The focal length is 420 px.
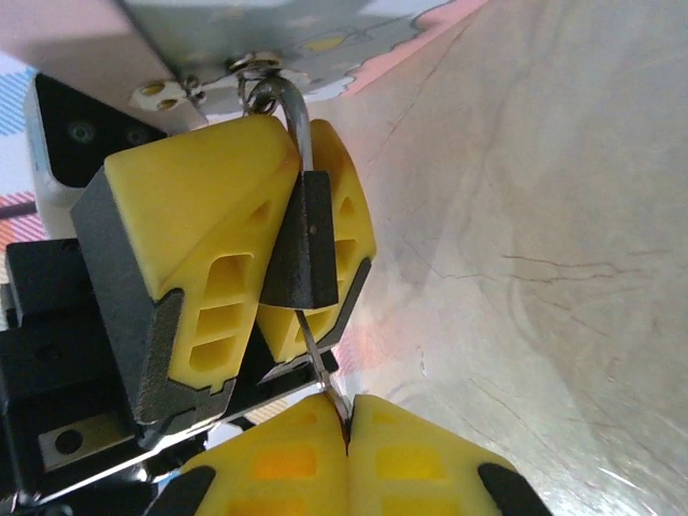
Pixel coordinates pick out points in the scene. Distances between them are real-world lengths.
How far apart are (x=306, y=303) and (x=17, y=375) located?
7.9cm

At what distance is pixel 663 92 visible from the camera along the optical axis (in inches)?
1.99

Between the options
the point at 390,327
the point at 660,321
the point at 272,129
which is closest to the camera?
the point at 660,321

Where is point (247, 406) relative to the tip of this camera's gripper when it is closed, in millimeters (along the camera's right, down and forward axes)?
(-29, 10, 36)

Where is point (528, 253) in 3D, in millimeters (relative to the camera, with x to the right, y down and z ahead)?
(38, -1, 84)

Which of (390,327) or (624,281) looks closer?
(624,281)

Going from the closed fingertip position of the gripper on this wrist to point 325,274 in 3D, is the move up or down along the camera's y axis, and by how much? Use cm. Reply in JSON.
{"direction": "up", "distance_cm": 3.2}

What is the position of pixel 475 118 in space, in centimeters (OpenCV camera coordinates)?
(3.0, -3.0, 9.1)

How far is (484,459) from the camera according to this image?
64 mm

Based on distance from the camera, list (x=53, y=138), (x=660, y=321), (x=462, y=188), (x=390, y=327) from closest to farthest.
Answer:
(x=660, y=321) < (x=462, y=188) < (x=53, y=138) < (x=390, y=327)

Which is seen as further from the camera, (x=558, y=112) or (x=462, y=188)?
(x=462, y=188)

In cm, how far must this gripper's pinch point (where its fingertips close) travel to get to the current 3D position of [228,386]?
3.3

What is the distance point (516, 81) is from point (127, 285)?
0.275ft

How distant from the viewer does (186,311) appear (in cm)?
8.3

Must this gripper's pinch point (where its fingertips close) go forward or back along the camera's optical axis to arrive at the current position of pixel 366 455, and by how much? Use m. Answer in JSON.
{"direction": "back", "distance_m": 0.026}

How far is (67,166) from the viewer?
0.445 feet

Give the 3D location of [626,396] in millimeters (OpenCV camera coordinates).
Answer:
(46, 22, 67)

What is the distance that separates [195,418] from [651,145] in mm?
107

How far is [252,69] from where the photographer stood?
92mm

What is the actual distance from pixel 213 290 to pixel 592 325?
7.0 cm

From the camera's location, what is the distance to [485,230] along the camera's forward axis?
9.8cm

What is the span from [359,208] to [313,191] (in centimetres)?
2.1

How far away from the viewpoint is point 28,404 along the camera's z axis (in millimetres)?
105

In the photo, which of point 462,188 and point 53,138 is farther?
point 53,138

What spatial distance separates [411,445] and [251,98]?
0.080m

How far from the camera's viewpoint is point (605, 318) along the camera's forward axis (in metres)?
0.068

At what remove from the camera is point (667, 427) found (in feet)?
0.200
